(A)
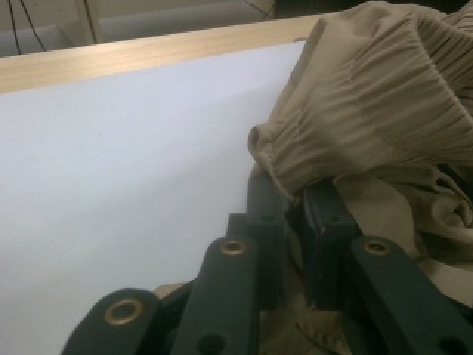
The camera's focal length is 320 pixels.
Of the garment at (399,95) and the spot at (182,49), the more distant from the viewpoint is the spot at (182,49).
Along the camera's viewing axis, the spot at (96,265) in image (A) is 18.0 centimetres out.
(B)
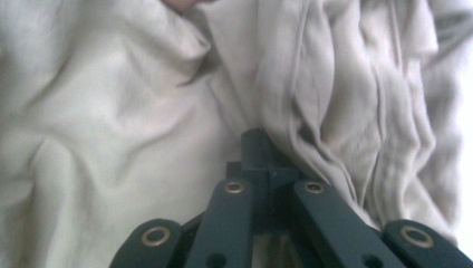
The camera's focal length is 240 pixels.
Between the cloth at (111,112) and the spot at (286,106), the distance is 7.4 centimetres.
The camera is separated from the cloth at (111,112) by 10.5 centimetres.
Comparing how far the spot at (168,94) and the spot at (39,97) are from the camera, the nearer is the spot at (39,97).
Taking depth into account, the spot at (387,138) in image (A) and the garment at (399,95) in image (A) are 1.3 centimetres apart.
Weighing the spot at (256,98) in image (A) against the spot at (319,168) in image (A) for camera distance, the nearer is the spot at (319,168) in image (A).
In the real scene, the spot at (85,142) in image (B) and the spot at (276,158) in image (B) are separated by 7.9 centimetres, point to point.
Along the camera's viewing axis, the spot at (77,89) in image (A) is 28.4 centimetres out.
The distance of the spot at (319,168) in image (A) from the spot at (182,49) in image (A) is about 33.7 centimetres.
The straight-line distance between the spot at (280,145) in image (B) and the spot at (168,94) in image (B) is 6.7 centimetres.
